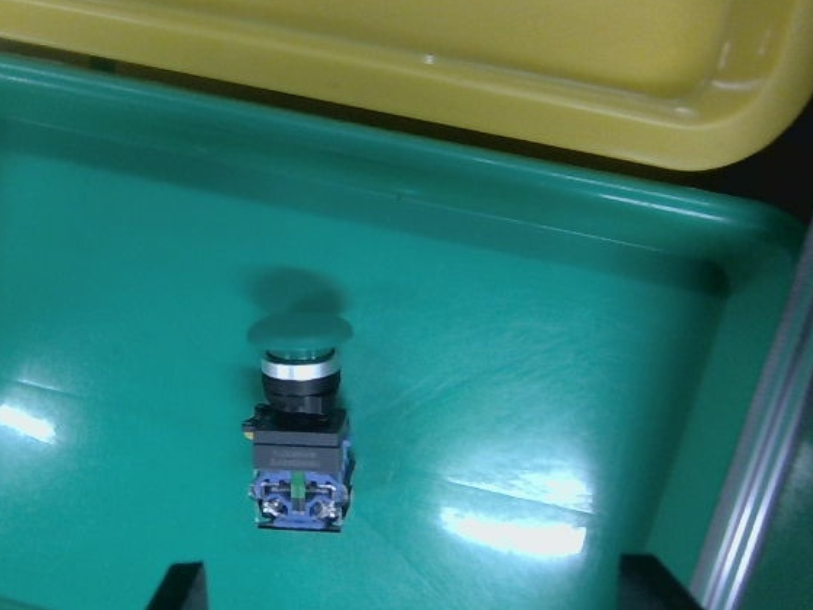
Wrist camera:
(1) Q: lateral offset of the green tray at [563, 326] from the end effector's fingertips. Tell me briefly.
Solution: Approximately 2.6 in to the right.
(2) Horizontal and vertical move so the jaws point at the yellow tray at [682, 76]? Answer in a sentence.
Solution: Shift it 4.0 in to the right and 5.4 in up.
(3) In the gripper's frame of reference, is the green tray at [563, 326] up or down from the jaws' axis, and how much? Answer in a sentence.
Solution: You need 1.9 in up.
(4) Is the green tray at [563, 326] still farther away than 8 in along the line the tool tip is pointing? (Y/N)
Solution: N.
